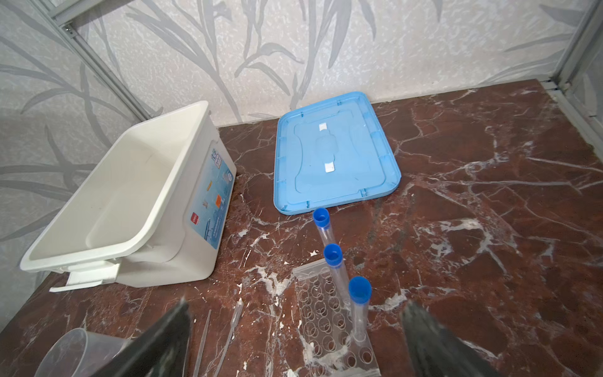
the spot at (291, 106) distance to camera (m): 0.66
nearer of the spot at (187, 13) and the spot at (83, 180): spot at (187, 13)
the spot at (88, 22) camera depth (m): 0.61
the spot at (368, 200) camera range (m): 0.39
line length the spot at (368, 200) to the spot at (289, 128) (m): 0.31
